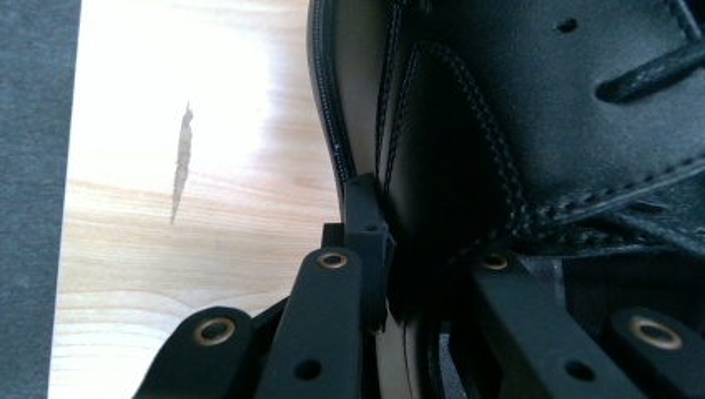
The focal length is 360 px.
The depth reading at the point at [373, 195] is 4.0 inches.
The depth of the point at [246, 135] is 11.4 inches.
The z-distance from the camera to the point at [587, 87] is 2.6 inches.
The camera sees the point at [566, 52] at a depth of 2.6 inches.
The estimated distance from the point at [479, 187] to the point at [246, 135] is 9.8 inches.
